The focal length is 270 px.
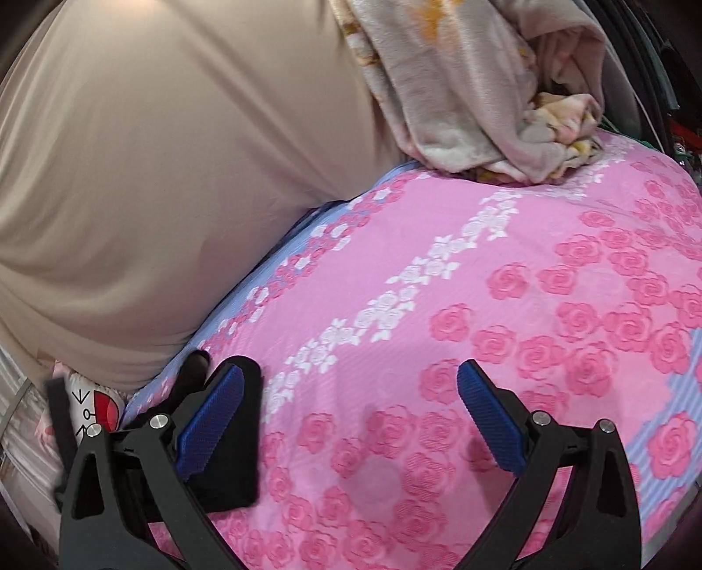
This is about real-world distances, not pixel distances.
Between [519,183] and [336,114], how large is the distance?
13.81 inches

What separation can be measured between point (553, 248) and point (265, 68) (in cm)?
53.3

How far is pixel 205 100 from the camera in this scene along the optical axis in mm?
366

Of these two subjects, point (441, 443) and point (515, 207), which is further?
point (515, 207)

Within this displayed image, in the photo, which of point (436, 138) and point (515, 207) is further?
point (436, 138)

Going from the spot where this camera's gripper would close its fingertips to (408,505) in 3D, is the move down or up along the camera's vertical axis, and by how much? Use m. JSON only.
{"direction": "down", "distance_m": 0.093}

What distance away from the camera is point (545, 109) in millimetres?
261

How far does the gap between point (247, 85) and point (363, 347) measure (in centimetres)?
49.6

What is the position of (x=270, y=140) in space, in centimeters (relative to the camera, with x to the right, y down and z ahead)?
(-15.2, -27.7, 45.0)

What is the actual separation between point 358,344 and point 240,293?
0.436 metres

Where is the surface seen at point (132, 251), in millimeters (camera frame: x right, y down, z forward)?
(-455, -71, 426)

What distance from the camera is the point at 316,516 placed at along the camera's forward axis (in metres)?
0.138

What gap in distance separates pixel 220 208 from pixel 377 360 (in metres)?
0.431

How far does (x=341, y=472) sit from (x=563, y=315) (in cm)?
18.9

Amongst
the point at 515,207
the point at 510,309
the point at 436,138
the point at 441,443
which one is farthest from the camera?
the point at 436,138

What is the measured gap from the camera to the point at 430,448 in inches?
5.49

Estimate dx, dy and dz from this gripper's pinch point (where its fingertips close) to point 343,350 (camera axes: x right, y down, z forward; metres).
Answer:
(-0.007, 0.028, 0.131)

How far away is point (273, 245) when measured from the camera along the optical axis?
60.7 cm

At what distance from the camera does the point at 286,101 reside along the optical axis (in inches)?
16.10

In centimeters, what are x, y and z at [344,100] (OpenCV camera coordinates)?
(-1.1, -35.8, 43.4)

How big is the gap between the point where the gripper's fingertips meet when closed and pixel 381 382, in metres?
0.089

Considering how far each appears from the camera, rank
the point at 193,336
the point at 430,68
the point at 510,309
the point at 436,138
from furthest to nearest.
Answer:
1. the point at 193,336
2. the point at 436,138
3. the point at 430,68
4. the point at 510,309

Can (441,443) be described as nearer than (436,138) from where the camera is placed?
Yes

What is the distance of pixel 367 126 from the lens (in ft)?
1.549

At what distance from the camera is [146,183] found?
38.4 cm

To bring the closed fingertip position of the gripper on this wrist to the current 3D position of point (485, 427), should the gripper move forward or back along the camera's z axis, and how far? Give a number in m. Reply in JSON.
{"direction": "back", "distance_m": 0.045}

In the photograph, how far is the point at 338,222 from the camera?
20.82 inches
